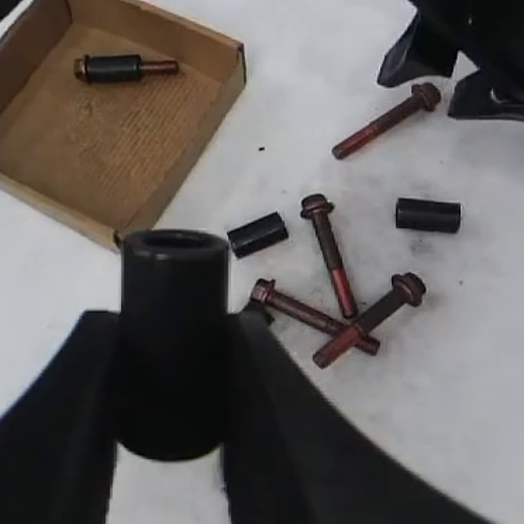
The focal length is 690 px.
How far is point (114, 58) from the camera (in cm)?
47.9
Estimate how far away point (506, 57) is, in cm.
27.6
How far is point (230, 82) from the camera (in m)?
0.44
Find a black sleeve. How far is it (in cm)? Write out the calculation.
Location: (172, 290)
Endpoints: (166, 461), (173, 230)
Size in pixels = √((173 − 166)² + (461 − 230)²) = 231 px
True size ≈ 3.6 cm
Distance = focal length × true size ÷ size in pixels = 690 × 3.6 ÷ 231 = 10.8 cm
